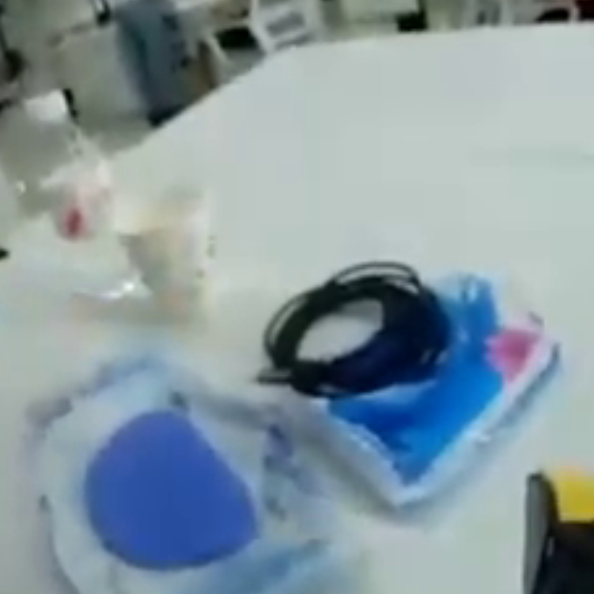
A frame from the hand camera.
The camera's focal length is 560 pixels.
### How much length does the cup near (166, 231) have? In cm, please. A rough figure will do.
9 centimeters

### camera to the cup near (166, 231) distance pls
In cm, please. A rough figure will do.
37 centimeters

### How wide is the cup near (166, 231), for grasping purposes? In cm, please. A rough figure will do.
6 centimeters

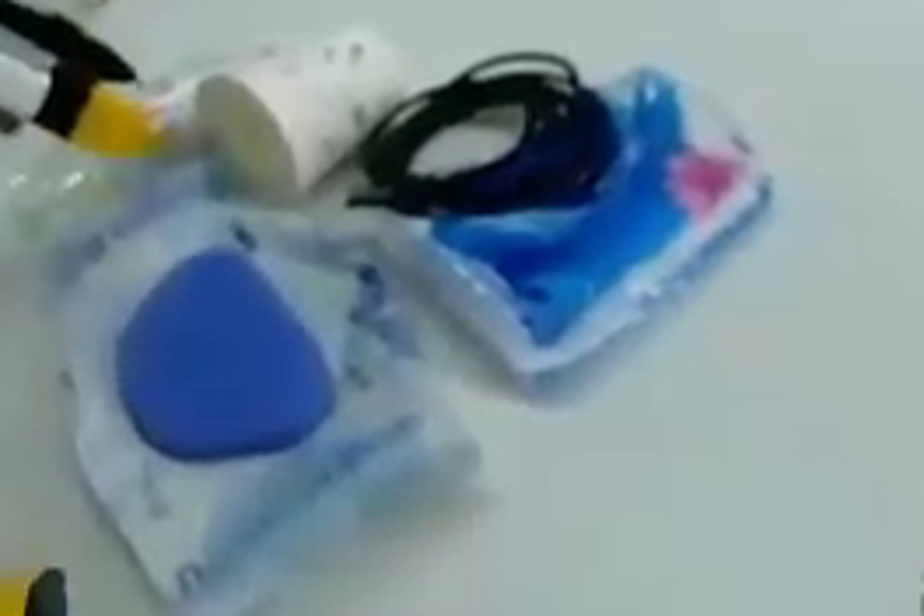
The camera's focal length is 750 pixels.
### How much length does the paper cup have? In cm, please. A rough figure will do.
9 centimeters

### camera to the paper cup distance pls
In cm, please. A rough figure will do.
30 centimeters

